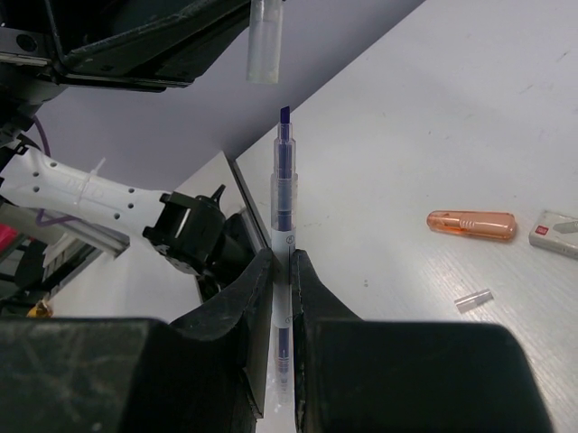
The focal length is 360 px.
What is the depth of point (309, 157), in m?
0.572
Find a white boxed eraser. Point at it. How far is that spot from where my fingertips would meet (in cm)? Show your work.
Where the fingertips would meet: at (282, 259), depth ≈ 14.9 cm
White boxed eraser: at (554, 232), depth ≈ 30.8 cm
Forward = object depth - fingertip depth = 30.8 - 14.9 = 15.9 cm
Right of the fingertips ≈ 23.3 cm
Down from the fingertips ≈ -0.3 cm
Total distance = sqrt(forward^2 + right^2 + down^2) = sqrt(15.9^2 + 23.3^2 + (-0.3)^2) = 28.2 cm
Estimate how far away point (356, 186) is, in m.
0.485
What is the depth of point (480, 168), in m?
0.398
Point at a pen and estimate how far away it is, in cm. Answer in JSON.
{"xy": [284, 178], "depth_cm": 12.7}
